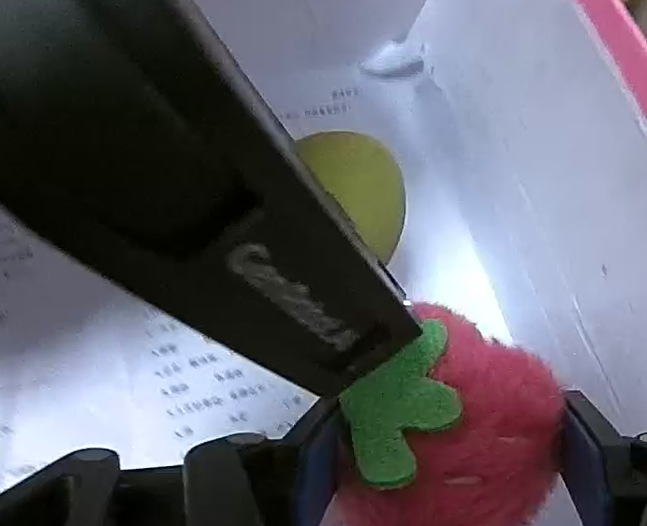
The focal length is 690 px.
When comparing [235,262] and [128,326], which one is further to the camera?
[128,326]

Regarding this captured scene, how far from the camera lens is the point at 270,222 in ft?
0.236

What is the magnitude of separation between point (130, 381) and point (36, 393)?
0.030 meters

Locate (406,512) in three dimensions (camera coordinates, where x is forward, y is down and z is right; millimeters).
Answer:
(130, 49, 15)

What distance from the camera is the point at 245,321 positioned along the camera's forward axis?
82mm

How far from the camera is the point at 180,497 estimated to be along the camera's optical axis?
0.307ft

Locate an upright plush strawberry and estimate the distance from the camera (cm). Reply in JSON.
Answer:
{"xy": [459, 447], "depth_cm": 12.9}

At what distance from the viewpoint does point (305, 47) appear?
9.72 inches

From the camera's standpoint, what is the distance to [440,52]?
0.804 ft

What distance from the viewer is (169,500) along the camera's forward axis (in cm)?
9.3

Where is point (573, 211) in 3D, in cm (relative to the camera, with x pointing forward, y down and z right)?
(19.2, -1.5, 7.1)

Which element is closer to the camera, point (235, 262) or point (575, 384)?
point (235, 262)

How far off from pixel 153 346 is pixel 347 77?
128 millimetres

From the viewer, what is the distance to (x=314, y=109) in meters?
0.258

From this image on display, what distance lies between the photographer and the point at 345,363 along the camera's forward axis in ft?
0.343

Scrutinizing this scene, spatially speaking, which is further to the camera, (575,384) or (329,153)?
(575,384)

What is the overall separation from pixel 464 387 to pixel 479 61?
13.0 centimetres
